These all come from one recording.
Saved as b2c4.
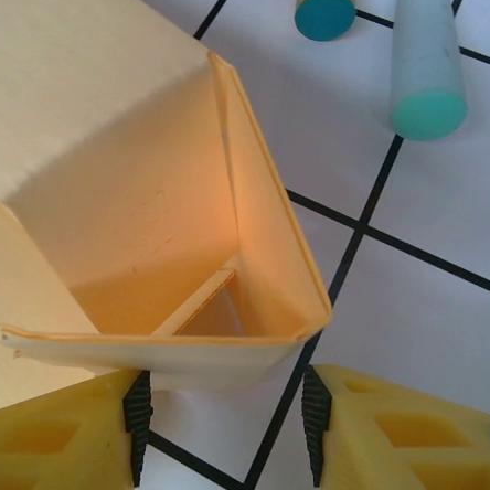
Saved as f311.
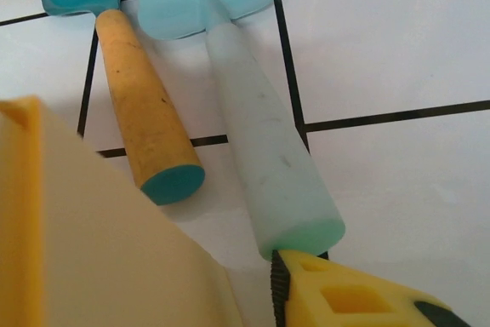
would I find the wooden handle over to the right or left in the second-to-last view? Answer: Right
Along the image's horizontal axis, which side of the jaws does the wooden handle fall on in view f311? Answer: Left
